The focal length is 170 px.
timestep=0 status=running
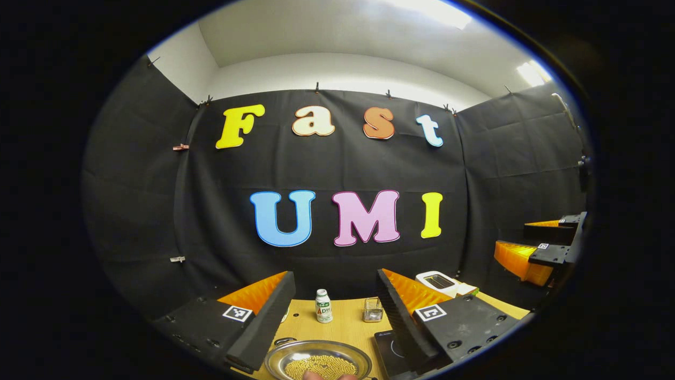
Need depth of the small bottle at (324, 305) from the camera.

approximately 0.491 meters

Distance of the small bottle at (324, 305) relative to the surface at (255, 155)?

approximately 0.871 meters

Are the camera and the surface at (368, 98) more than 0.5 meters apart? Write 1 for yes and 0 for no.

1

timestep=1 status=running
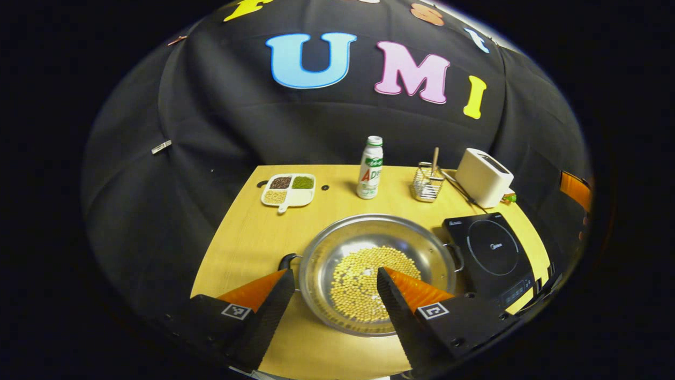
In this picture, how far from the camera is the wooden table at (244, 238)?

approximately 0.361 meters

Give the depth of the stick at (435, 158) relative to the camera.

approximately 0.510 meters

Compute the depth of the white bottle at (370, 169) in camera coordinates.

approximately 0.445 meters

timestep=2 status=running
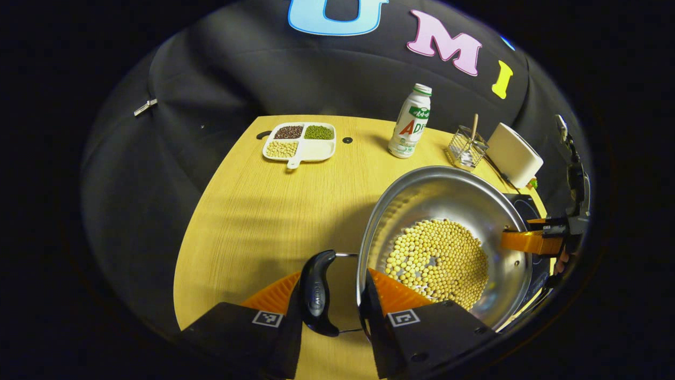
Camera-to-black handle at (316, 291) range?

approximately 0.095 meters

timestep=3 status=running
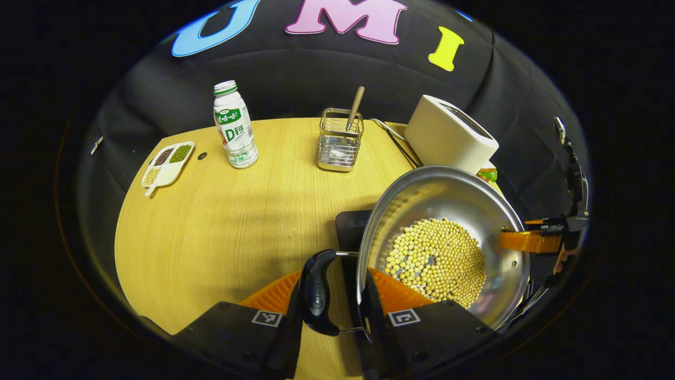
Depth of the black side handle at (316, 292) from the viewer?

approximately 0.095 meters

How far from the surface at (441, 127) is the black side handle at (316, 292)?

approximately 0.384 meters

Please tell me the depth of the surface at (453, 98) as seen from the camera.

approximately 0.527 meters

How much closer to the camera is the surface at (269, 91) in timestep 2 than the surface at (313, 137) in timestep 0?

0.450 meters

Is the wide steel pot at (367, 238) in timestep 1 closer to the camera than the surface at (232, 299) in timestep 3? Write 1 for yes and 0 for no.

0

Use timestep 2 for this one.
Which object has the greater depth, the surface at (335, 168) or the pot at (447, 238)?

the surface at (335, 168)

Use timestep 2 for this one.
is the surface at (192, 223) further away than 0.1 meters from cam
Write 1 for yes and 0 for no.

1

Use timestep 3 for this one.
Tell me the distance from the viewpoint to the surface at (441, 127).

approximately 0.294 meters

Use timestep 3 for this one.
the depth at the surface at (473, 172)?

approximately 0.281 meters

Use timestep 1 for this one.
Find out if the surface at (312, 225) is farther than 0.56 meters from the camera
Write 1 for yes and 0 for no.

0

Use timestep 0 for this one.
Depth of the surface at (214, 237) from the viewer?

approximately 0.715 meters

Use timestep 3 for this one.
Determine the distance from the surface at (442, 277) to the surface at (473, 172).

approximately 0.260 meters

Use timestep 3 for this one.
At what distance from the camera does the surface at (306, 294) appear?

approximately 0.093 meters

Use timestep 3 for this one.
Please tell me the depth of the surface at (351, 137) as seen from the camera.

approximately 0.274 meters

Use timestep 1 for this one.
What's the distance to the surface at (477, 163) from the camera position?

approximately 0.464 meters

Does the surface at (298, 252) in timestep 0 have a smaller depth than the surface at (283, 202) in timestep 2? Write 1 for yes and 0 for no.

0

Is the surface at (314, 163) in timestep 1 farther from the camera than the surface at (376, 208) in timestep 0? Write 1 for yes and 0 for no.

0

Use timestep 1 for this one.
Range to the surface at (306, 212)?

approximately 0.452 meters

